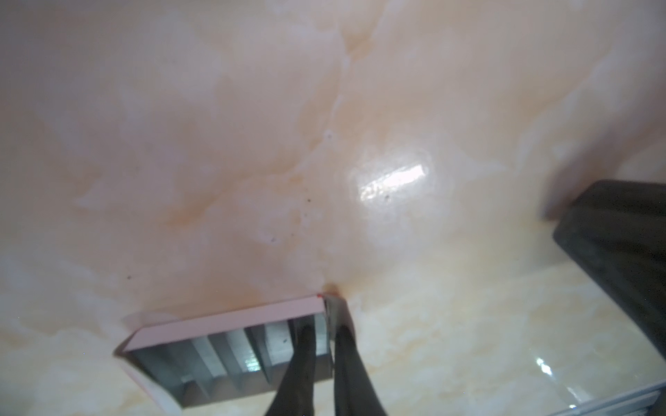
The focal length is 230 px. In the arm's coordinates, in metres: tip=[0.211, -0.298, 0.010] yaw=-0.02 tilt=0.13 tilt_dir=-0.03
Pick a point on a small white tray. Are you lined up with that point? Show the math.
Small white tray: pixel (223, 346)
Where the gripper would land: (322, 341)
Gap right in the picture ≈ -0.037 m
Gap up in the picture ≈ 0.005 m (measured in the arm's xy plane; from this camera angle, the point appears below the landing spot)
Picture right, in the arm's axes = (cos(yaw), sin(yaw)) = (cos(-0.02), sin(-0.02)) = (1.000, -0.020)
Picture up, in the arm's axes = (-sin(yaw), cos(yaw)) = (0.020, 1.000)
Move = gap right × picture right + gap up × picture up = -0.037 × (1.000, -0.020) + 0.005 × (0.020, 1.000) = (-0.037, 0.006) m
Goal = tip + move = (0.211, -0.298) + (-0.037, 0.006) = (0.174, -0.292) m
Distance to move = √((-0.037)² + 0.006²) = 0.037 m
Lined up (within 0.02 m)? 0.037 ≥ 0.02, so no
